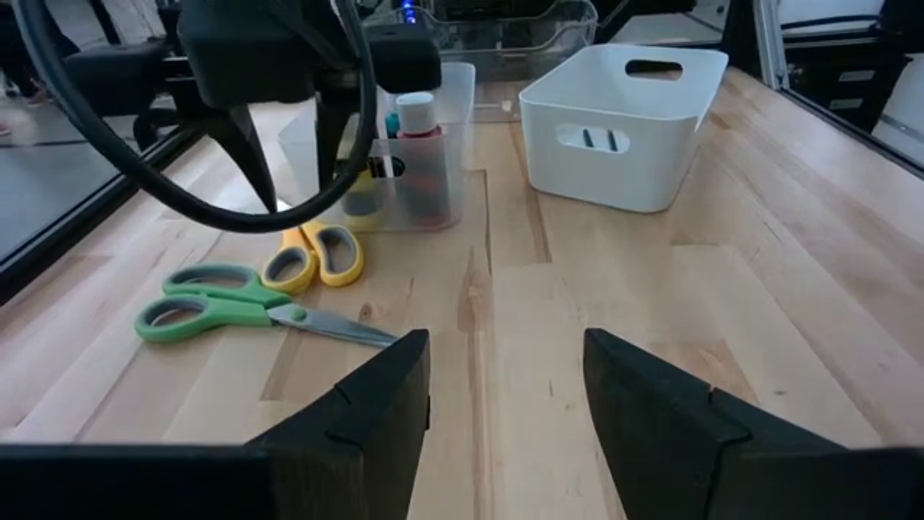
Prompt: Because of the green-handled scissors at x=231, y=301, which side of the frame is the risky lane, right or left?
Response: left

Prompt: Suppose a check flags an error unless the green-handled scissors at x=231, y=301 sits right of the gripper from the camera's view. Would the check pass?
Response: no

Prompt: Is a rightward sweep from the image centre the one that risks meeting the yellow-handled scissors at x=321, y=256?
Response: no

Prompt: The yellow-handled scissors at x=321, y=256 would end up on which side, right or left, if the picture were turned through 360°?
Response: left

